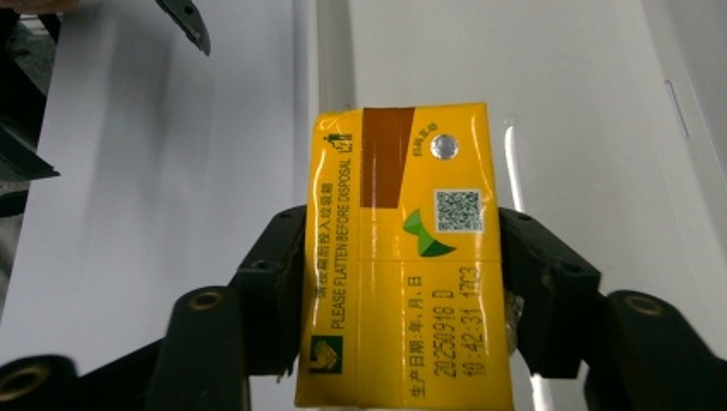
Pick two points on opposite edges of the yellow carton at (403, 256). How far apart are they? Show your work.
True span ~ 3.5 cm
Edge pixels: (306, 256), (499, 256)
Apparent span = 499 - 306 = 193 px
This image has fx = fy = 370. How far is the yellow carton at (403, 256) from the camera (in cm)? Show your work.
Distance from the camera = focal length * true span / apparent span = 370 * 3.5 / 193 = 6.7 cm
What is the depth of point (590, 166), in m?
0.193
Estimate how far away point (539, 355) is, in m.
0.073
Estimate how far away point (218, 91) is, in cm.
22.2
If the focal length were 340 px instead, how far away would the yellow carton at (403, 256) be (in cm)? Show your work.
Distance from the camera = focal length * true span / apparent span = 340 * 3.5 / 193 = 6.2 cm
